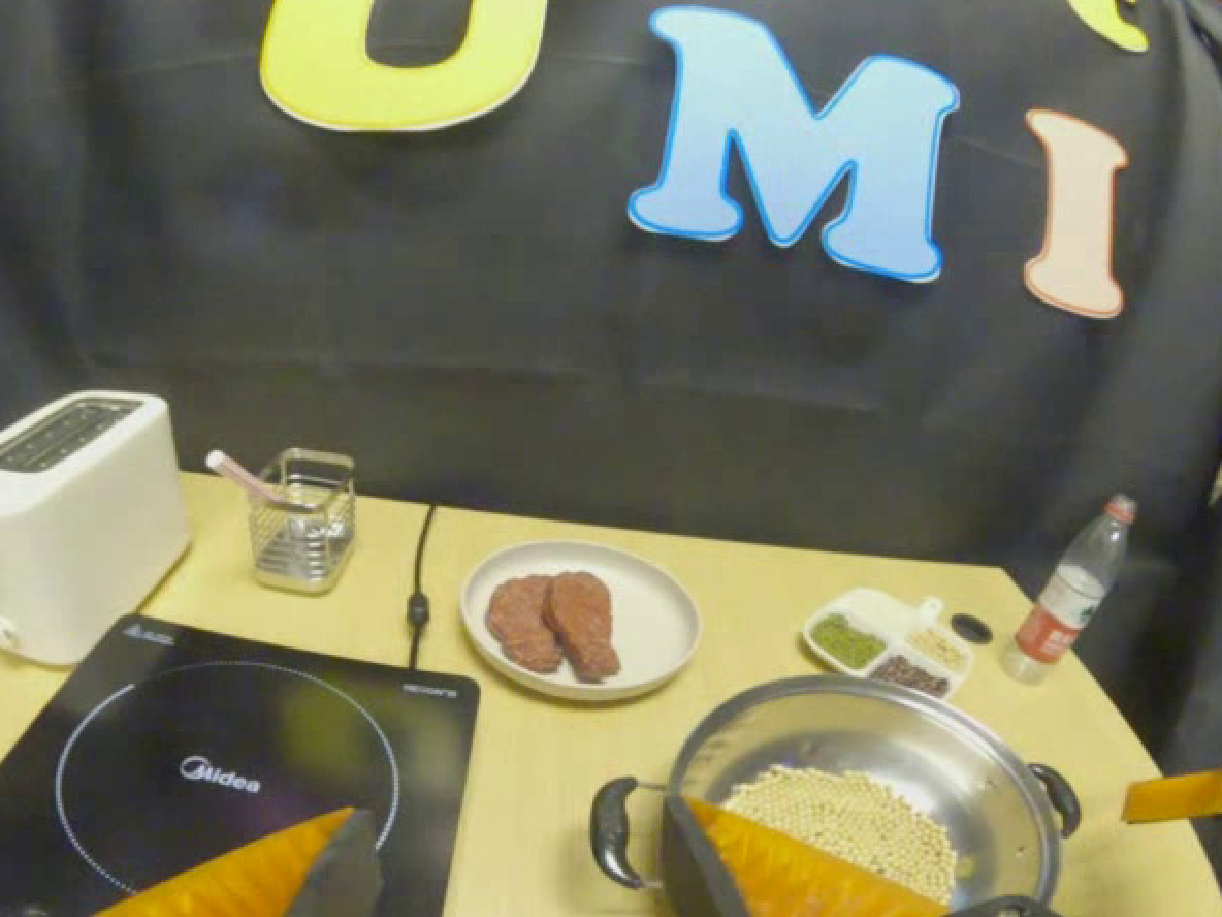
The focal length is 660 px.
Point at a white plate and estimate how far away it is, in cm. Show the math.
Position in the image: (657, 614)
Edges: (464, 582), (688, 657)
Size in pixels = √((688 − 464)² + (657 − 582)²) = 236 px
Actual size ≈ 21.7 cm
Depth = focal length × actual size ÷ size in pixels = 660 × 21.7 ÷ 236 = 60.7 cm
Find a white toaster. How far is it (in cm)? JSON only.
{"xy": [60, 500], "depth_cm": 39.9}
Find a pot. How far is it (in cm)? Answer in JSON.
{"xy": [830, 723], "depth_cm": 42.1}
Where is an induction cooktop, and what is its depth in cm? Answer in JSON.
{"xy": [207, 738], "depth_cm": 35.3}
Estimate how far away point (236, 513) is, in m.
0.703
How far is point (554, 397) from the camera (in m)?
0.724
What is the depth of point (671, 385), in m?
0.716
